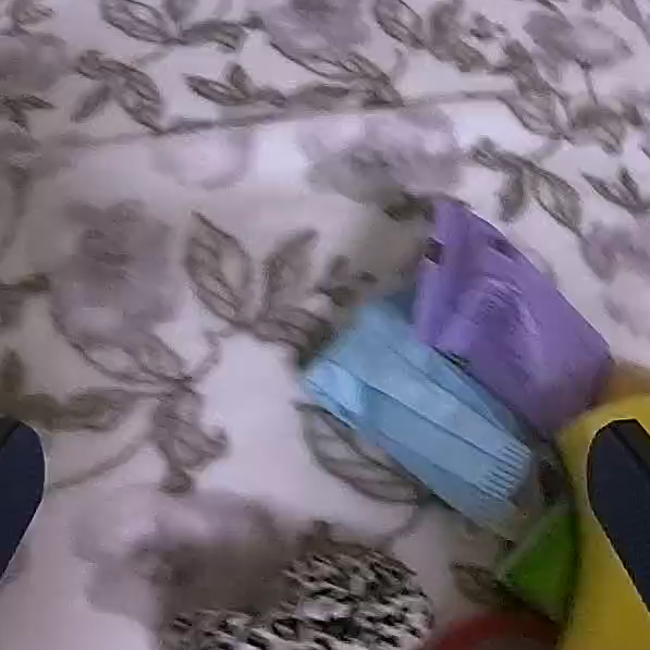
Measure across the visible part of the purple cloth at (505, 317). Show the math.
Actual size ≈ 4.8 cm
Edge pixels: (463, 370), (543, 271)
Apparent size = √((543 − 463)² + (370 − 271)²) = 127 px
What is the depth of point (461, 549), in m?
0.227
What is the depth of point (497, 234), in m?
0.247
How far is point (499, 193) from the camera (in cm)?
30.5
